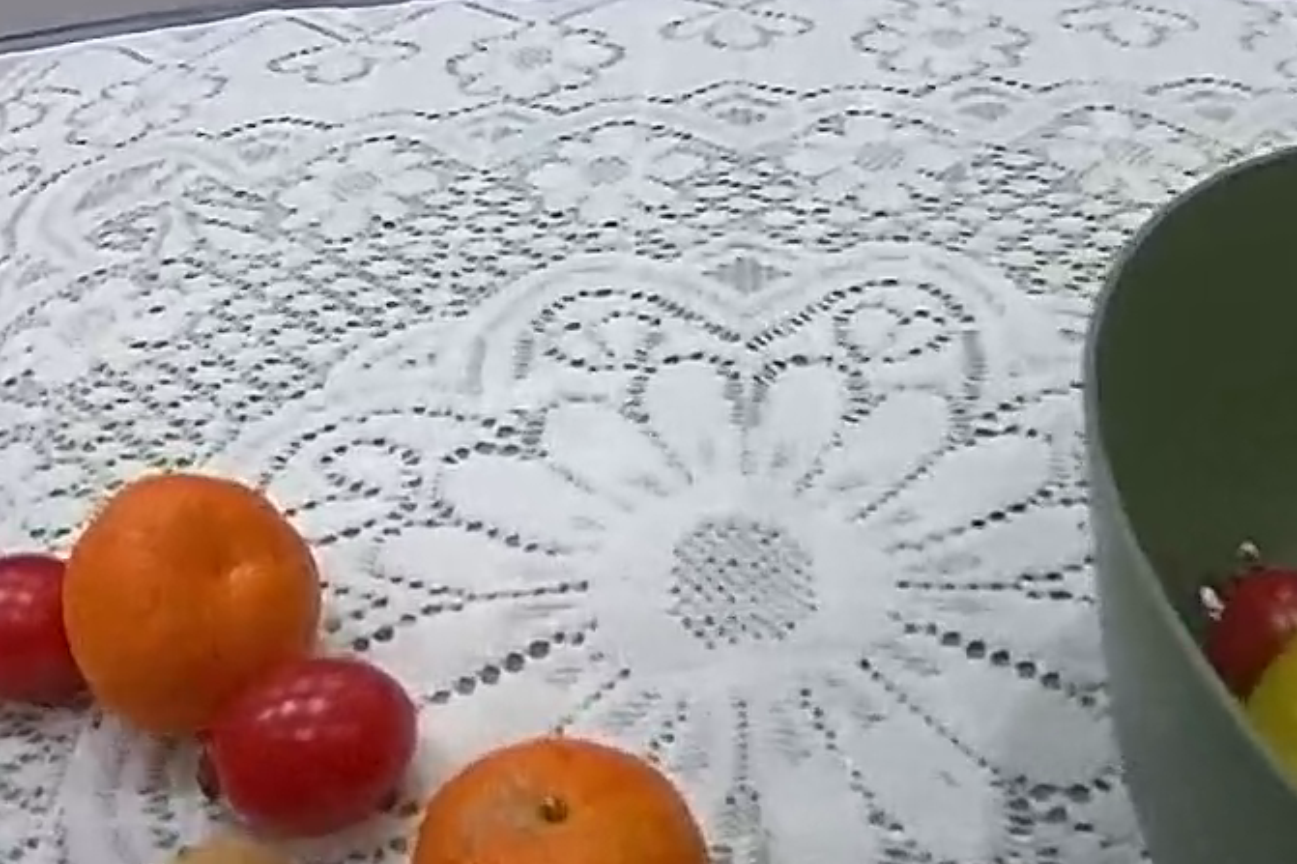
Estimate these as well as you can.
Is the breadth of the red cherry tomato @ [314, 743] smaller than 20 millimetres? (yes/no)

No

From where this photo was taken, how far away is the red cherry tomato @ [314, 743]?

235 millimetres

